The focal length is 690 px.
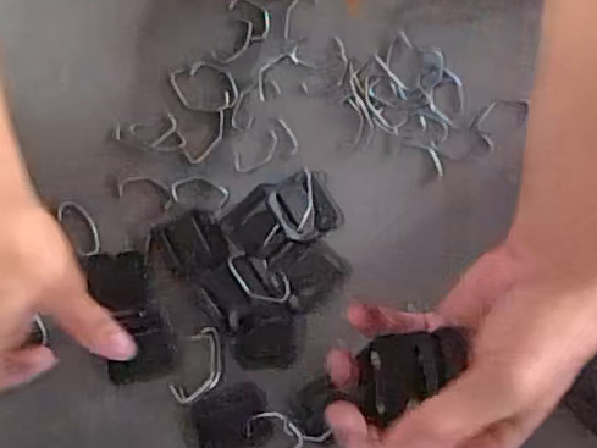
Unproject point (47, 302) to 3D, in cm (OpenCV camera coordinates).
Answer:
(-11.9, 3.7, 32.7)

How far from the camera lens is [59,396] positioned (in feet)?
1.237

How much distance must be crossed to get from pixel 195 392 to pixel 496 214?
200mm

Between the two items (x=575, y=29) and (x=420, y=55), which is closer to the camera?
(x=575, y=29)

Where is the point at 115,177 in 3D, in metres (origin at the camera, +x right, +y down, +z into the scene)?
(-0.108, -0.027, 0.406)

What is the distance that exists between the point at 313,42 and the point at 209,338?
189 mm

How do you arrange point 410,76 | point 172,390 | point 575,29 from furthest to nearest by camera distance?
point 410,76, point 172,390, point 575,29

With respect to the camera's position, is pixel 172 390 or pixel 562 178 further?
pixel 172 390

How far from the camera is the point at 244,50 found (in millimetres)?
425

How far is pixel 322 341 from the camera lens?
0.383 m

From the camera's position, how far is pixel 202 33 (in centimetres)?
42.7

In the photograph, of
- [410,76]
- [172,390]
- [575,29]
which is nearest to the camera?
[575,29]

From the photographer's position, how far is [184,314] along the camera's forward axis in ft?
1.278

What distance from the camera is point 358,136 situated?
41.1 centimetres

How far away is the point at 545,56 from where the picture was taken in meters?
0.279

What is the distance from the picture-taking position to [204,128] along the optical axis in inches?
16.31

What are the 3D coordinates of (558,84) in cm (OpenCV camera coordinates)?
(10.4, -5.6, 27.4)

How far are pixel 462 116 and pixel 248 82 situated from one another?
131 mm

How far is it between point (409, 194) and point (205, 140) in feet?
0.412

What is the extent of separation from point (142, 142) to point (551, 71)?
0.782ft

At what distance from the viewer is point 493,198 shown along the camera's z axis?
0.405m

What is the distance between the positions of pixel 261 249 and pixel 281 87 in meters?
0.102
